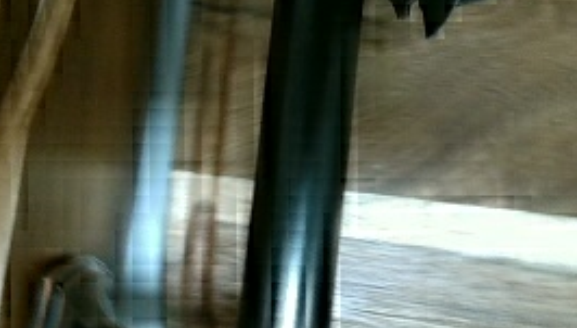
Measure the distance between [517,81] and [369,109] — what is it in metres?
0.050

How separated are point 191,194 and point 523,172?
10.9 cm

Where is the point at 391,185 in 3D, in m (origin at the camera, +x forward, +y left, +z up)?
(0.219, -0.034, -0.007)

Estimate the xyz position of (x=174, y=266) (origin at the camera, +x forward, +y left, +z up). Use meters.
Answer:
(0.217, 0.037, -0.033)

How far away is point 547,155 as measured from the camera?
0.723 ft

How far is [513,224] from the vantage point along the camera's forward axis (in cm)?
21.8

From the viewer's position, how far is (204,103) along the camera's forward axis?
223mm

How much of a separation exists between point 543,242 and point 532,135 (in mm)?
35

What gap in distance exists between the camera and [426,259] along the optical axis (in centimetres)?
21.7

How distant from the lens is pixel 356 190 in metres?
0.219

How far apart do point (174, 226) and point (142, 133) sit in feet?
0.107

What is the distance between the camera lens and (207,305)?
0.216 meters

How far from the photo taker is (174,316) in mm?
216

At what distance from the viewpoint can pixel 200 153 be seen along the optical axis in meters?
0.221

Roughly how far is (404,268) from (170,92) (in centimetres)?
9.6

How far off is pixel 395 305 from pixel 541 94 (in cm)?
8.5

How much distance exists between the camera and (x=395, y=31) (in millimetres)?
224

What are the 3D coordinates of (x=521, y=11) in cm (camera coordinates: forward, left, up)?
(22.5, -7.9, 5.1)
